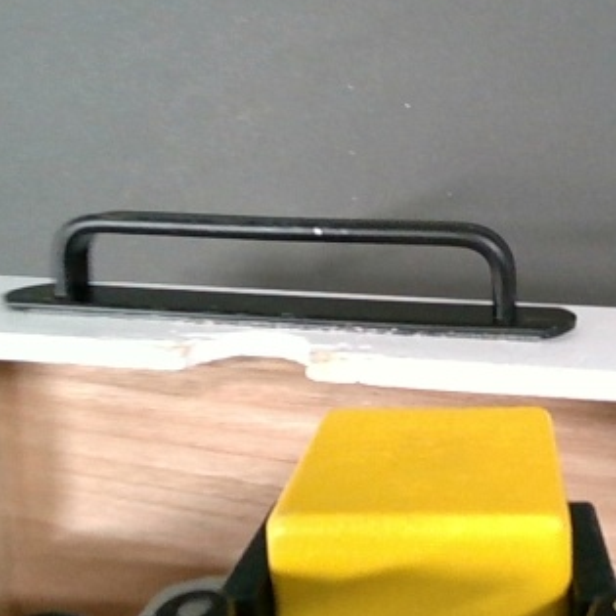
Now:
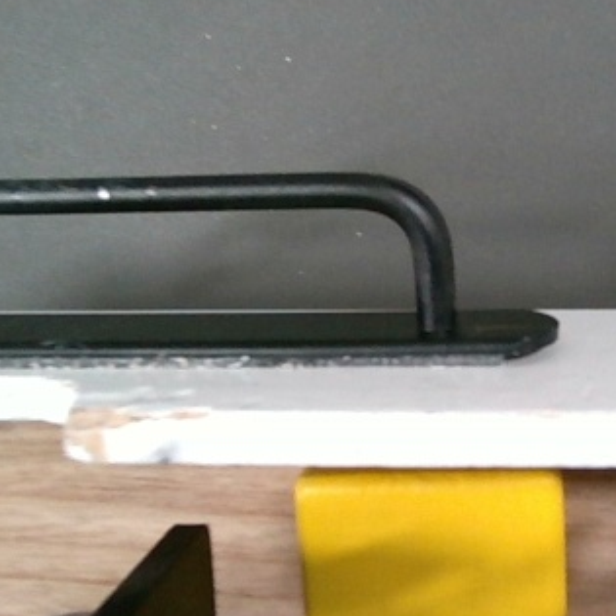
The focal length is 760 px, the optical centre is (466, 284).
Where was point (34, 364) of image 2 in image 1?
[278, 326]
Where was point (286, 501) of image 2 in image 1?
[404, 417]
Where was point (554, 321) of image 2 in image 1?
[574, 316]
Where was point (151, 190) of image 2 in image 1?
[344, 230]
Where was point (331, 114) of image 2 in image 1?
[436, 146]
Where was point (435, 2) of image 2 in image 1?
[516, 67]
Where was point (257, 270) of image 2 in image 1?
[377, 258]
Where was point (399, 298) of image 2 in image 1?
[480, 283]
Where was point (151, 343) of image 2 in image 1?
[341, 317]
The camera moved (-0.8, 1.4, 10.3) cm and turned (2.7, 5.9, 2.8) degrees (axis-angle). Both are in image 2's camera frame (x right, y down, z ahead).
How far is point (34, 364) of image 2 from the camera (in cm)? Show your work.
Match in image 1: (278, 326)
Lens distortion: small
With the camera's turn undone = (278, 326) rotated by (-2.7, -5.9, -2.8) degrees = (195, 375)
Shift in x = 195 - 34 = 161 px
Pixels from centre = 195 - 466 = -271 px
Depth = (focal length * move right - pixels from centre * move ahead) / shift = (760 * (-0.8) - (-271) * 10.3) / 161 = (-608 - (-2791.3)) / 161 = 2183.3 / 161 = 13.6 cm
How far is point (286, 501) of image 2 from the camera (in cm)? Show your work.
Match in image 1: (404, 417)
Lens distortion: small
With the camera's turn undone = (404, 417) rotated by (-2.7, -5.9, -2.8) degrees = (331, 461)
Shift in x = 331 - 286 = 45 px
Pixels from centre = 331 - 466 = -135 px
Depth = (focal length * move right - pixels from centre * move ahead) / shift = (760 * (-0.8) - (-135) * 10.3) / 45 = (-608 - (-1390.5)) / 45 = 782.5 / 45 = 17.4 cm
